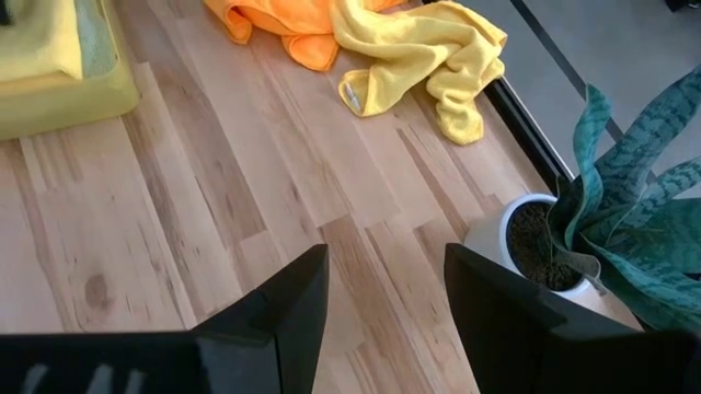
Query: Suppose you trimmed away the right half of the picture. Would most of the plant remain?
Options: no | yes
Result: no
Query: If a right-to-left scan line sweeps across the photo, does it pass the gripper after or before the plant?
Options: after | before
Result: after
